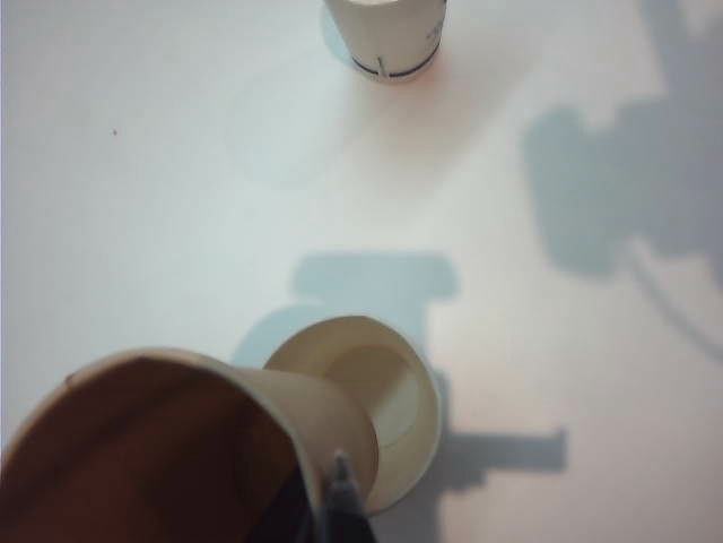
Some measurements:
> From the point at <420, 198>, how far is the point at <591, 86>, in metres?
Approx. 0.112 m
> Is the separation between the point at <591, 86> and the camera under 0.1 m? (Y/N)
N
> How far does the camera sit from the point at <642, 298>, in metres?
Approx. 0.260 m
